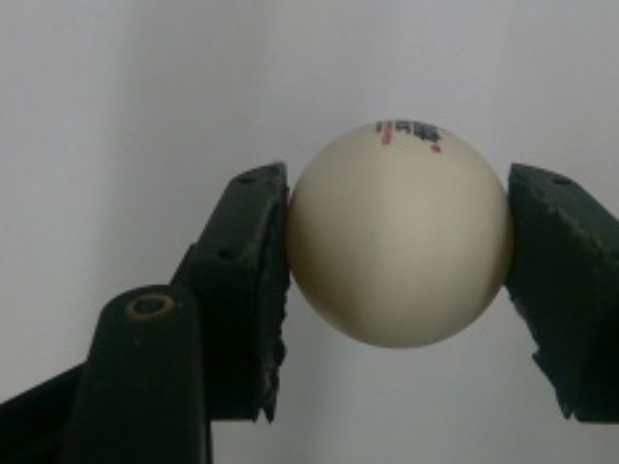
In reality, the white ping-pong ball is 33 mm wide.
